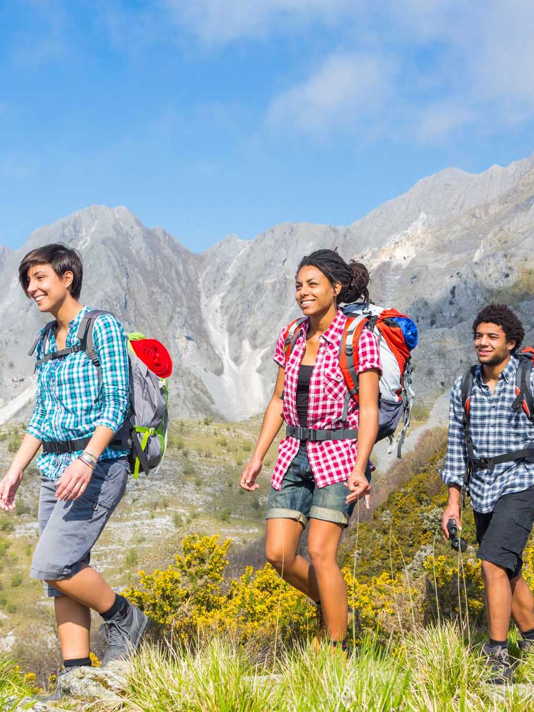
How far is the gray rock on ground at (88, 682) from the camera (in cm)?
339.8
